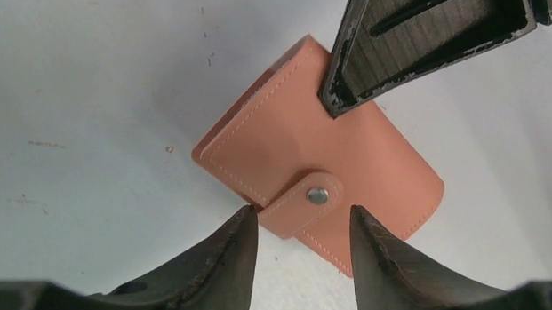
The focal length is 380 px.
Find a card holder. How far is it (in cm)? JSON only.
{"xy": [311, 164], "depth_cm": 16.5}
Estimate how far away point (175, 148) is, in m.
0.210
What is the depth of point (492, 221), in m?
0.296
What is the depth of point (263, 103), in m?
0.155
